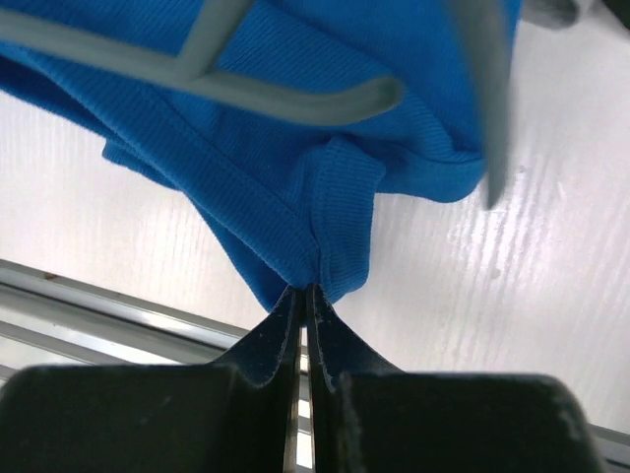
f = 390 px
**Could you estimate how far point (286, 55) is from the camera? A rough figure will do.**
13 cm or so.

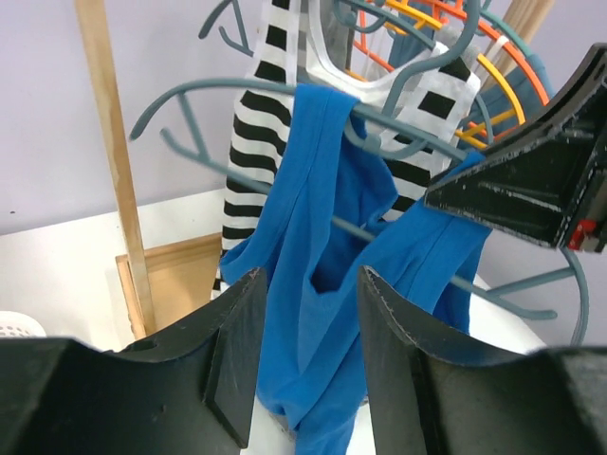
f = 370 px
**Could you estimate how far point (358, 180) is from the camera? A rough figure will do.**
27 cm or so.

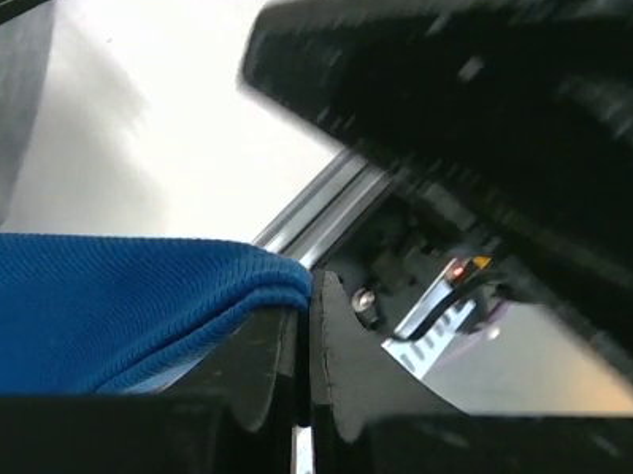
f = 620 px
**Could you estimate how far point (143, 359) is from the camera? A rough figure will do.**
14 cm or so.

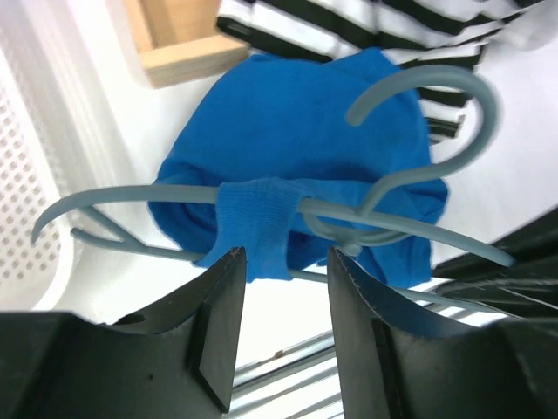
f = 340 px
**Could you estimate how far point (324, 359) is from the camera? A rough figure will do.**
38 cm or so.

